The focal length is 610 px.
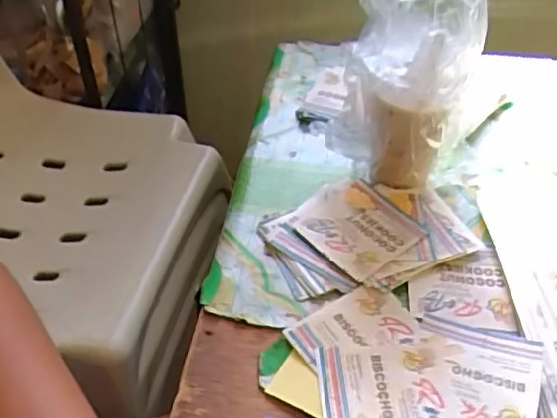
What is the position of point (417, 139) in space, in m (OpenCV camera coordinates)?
(0.094, -0.047, 0.408)

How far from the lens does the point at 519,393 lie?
1.101 ft

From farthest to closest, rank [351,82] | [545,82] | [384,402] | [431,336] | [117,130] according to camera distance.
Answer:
[117,130] → [545,82] → [351,82] → [431,336] → [384,402]

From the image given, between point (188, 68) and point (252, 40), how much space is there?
0.760 feet

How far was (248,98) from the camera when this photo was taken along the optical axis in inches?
47.42

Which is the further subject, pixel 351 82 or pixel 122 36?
pixel 122 36

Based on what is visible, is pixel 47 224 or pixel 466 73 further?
pixel 47 224

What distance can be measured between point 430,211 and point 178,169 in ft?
0.960

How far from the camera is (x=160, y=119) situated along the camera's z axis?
0.691 metres

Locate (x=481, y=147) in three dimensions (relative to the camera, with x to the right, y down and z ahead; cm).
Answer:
(16.5, -5.0, 49.5)

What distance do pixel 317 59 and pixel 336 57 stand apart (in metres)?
0.027

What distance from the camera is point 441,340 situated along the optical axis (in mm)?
366

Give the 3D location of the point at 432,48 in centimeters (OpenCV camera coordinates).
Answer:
(9.4, -9.7, 36.7)

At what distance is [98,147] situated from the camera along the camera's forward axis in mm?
677

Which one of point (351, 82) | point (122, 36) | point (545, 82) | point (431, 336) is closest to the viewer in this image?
point (431, 336)

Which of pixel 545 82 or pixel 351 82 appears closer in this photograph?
pixel 351 82

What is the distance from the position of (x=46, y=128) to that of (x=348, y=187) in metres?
0.416

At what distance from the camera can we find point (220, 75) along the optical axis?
117.6 centimetres

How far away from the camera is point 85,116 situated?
27.92 inches

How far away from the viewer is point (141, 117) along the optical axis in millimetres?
692

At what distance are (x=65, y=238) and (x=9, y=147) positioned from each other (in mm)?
170

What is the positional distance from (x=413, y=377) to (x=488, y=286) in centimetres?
9.4

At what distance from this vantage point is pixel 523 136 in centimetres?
50.3
